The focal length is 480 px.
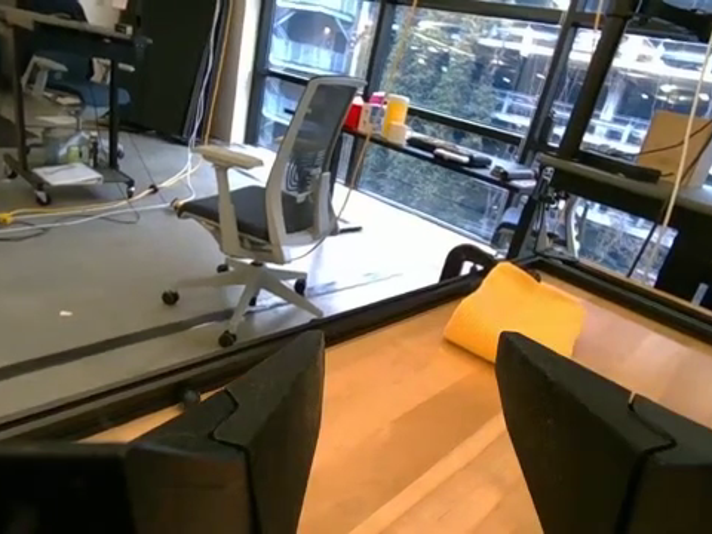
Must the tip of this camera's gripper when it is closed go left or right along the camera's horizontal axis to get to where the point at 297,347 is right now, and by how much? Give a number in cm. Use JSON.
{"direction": "left", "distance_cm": 2.5}

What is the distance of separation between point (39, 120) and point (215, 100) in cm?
177.3

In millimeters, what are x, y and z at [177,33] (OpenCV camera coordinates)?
(-1354, -1772, 3680)

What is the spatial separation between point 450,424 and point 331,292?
7.146 ft

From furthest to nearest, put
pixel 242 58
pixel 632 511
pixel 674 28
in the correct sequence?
pixel 242 58 → pixel 674 28 → pixel 632 511

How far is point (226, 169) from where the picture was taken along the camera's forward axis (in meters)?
1.638

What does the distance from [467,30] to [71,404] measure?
12.841ft

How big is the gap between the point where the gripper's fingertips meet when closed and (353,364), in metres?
0.316

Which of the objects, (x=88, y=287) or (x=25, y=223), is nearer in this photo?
(x=88, y=287)

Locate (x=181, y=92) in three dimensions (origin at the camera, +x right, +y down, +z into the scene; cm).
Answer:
(-136.7, -136.9, 381.6)

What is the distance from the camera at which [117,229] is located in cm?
267.6

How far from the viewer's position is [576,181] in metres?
1.107

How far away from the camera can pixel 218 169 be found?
163.1 cm

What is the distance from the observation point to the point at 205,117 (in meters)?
4.248

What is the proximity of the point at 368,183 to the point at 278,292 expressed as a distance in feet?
6.859

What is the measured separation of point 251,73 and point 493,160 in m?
3.022

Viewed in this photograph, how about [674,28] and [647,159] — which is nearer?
[674,28]

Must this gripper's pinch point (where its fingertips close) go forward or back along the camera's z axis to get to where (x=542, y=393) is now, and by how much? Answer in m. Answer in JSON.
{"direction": "back", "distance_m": 0.026}

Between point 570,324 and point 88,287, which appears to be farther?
point 88,287

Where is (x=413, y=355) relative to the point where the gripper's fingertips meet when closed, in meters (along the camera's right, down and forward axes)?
(0.041, 0.064, 0.345)

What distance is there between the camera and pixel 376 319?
496 mm

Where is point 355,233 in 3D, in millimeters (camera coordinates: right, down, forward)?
(-2, -243, 3525)

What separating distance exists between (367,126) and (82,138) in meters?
1.822

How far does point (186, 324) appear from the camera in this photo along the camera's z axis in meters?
1.957

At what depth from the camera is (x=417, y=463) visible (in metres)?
0.322

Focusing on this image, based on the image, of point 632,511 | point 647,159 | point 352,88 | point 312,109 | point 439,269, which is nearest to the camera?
point 632,511

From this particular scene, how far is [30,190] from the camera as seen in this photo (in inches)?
111.39
